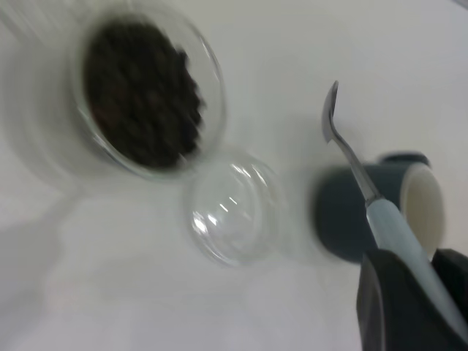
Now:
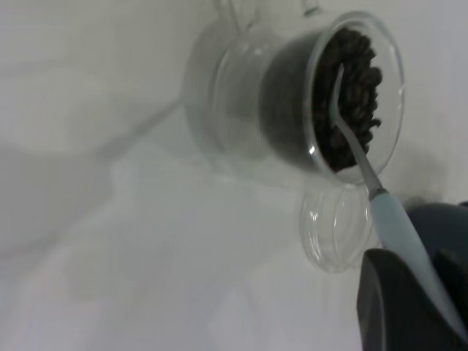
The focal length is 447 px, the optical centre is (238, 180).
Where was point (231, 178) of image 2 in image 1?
[92, 196]
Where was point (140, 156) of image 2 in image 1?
out of view
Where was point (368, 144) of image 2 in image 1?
[198, 128]
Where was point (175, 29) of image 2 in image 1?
out of view
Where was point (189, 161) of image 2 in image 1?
[31, 191]
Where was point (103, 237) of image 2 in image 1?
out of view
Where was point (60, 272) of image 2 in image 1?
out of view
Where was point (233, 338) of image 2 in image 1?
out of view
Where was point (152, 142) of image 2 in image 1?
out of view
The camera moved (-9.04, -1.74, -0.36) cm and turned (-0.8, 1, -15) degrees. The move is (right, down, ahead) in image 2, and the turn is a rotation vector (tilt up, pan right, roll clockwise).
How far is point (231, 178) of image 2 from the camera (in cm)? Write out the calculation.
In image 1: (92, 196)
Lens distortion: small
With the camera's turn undone = (92, 196) rotated by (0.8, -1, 15) degrees = (85, 150)
Parallax in x = 85 - 231 = -146 px
Pixels from centre = 85 - 238 = -153 px
Depth = (focal length × move right - pixels from centre × move ahead) / parallax = (447 × (-9.04) - (-153) × (-0.36)) / (-146) = (-4040.88 - 55.08) / (-146) = -4095.96 / (-146) = 28.1 cm
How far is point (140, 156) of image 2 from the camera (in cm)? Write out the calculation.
In image 1: out of view, so can't triangulate
Depth by eye ≈ 23.7 cm
